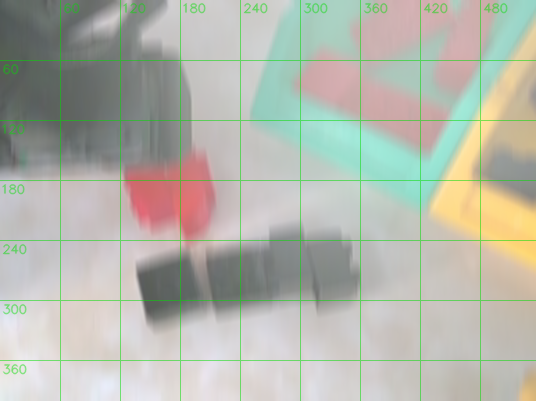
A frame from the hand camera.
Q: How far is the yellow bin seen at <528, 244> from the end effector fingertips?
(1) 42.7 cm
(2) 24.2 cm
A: (2)
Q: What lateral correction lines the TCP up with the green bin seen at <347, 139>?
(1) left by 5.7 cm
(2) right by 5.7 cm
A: (2)
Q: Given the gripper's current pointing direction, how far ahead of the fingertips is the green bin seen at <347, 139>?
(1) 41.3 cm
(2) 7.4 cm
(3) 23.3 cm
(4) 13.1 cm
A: (3)
